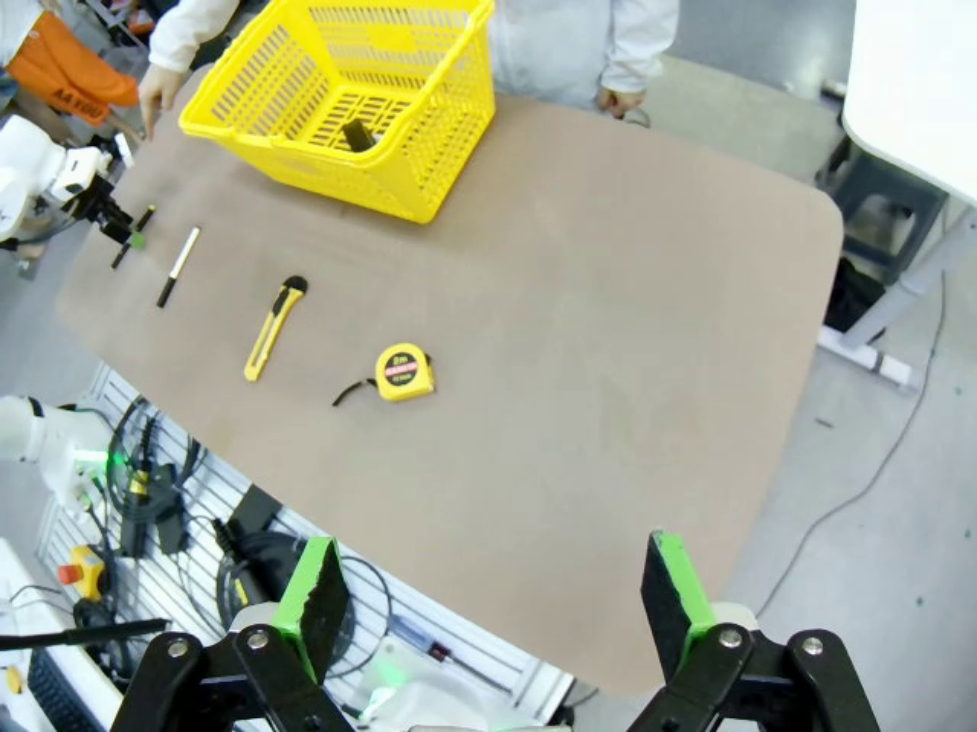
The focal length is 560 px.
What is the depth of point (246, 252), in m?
0.721
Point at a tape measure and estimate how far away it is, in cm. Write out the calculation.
Pixel: (402, 374)
Opposite edges: (381, 354), (384, 398)
Size in the image = √((384 − 381)² + (398 − 354)²) = 44 px
Actual size ≈ 4.9 cm
Depth = focal length × actual size / size in the image = 560 × 4.9 / 44 = 62.4 cm
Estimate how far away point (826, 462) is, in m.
1.294
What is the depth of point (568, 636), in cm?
49.9
